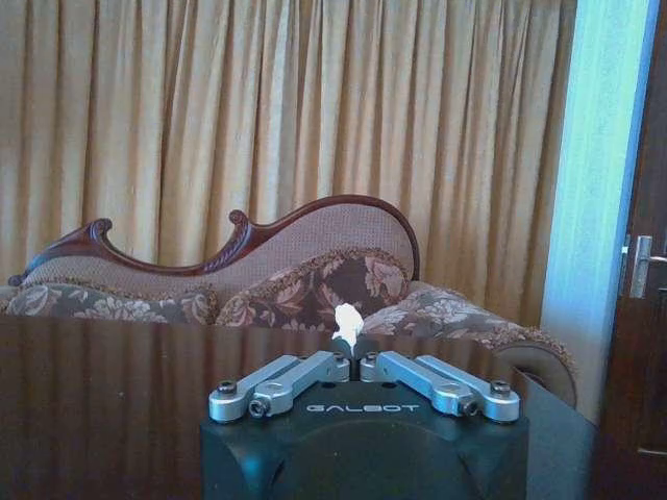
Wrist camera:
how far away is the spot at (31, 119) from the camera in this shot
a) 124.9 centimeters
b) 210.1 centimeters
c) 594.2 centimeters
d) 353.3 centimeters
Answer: b
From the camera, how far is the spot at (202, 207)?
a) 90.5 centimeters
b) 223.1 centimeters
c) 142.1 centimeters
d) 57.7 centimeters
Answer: b
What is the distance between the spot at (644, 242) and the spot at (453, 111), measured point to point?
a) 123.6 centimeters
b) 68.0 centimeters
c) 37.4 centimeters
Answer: a
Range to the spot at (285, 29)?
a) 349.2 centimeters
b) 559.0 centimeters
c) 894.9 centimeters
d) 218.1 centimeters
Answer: d
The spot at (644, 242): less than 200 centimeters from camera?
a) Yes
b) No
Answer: a
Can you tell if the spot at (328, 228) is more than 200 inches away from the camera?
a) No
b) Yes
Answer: a
